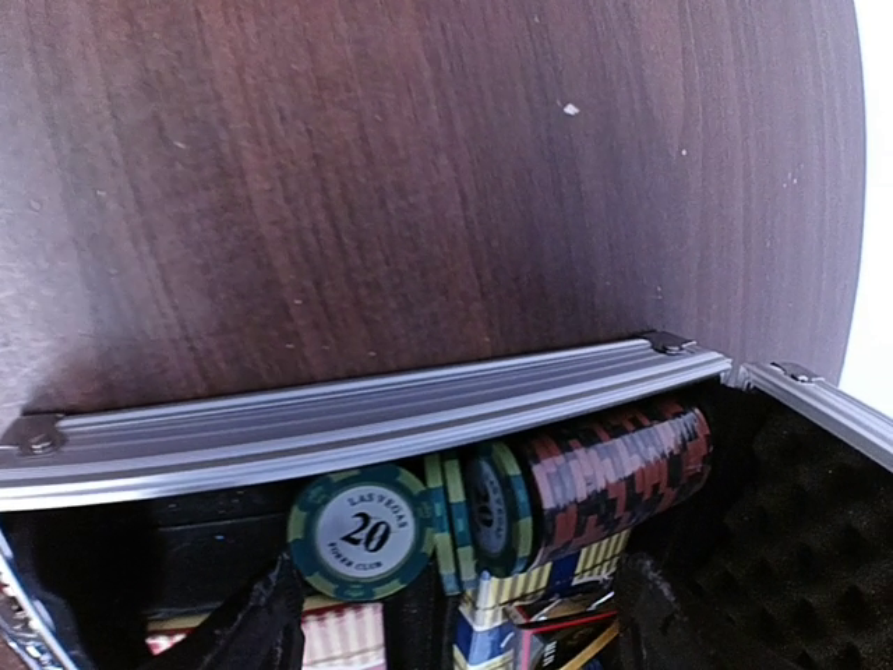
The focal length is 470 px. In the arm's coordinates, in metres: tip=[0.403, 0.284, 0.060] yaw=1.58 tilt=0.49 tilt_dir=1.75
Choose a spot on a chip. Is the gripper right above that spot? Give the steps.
Chip: at (360, 524)
Going straight down, the gripper lands at: (409, 513)
Gap right in the picture ≈ -0.013 m
Gap up in the picture ≈ 0.000 m
Picture right, in the arm's axes = (cos(yaw), sin(yaw)) = (cos(1.58), sin(1.58)) = (-0.009, 1.000)
Picture up, in the arm's axes = (-sin(yaw), cos(yaw)) = (-1.000, -0.009)
Move = gap right × picture right + gap up × picture up = -0.013 × (-0.009, 1.000) + 0.000 × (-1.000, -0.009) = (0.000, -0.013) m
New position = tip + move = (0.403, 0.284) + (0.000, -0.013) = (0.403, 0.271) m
Length of the move = √(0.000² + (-0.013)²) = 0.013 m
Lined up (within 0.02 m)? 0.013 < 0.02, so yes
